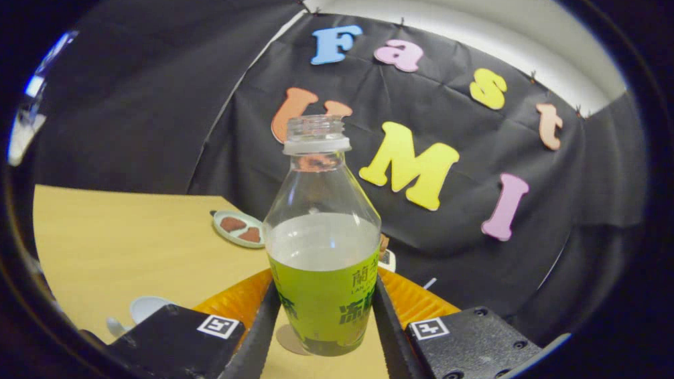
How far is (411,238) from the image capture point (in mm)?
742

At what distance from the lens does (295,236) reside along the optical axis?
0.327ft

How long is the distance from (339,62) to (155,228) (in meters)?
1.031

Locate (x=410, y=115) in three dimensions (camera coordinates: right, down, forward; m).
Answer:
(0.296, -0.336, 0.781)

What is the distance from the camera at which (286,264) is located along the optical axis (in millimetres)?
100

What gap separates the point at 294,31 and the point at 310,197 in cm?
130.7

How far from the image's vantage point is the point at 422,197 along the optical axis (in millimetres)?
750

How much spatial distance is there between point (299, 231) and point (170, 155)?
102.8cm

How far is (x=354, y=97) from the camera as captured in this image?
0.828m

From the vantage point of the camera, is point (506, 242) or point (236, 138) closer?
point (506, 242)

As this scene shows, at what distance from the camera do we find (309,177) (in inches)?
4.12

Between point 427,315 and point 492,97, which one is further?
point 492,97

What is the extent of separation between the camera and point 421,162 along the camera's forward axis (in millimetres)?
761

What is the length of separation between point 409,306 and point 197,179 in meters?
1.107

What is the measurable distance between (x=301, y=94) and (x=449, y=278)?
3.527 ft

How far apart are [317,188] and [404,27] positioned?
1.268 metres

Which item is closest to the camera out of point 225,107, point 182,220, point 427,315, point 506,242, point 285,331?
point 427,315

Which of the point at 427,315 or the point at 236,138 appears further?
the point at 236,138

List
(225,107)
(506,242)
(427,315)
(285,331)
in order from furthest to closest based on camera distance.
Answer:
(225,107)
(506,242)
(285,331)
(427,315)

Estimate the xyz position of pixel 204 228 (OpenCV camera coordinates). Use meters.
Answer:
(-0.405, 0.140, 0.561)

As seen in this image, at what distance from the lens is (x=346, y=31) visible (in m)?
0.826

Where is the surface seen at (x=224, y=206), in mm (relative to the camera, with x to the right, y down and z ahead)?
(-462, 84, 799)

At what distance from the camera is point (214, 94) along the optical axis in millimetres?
809
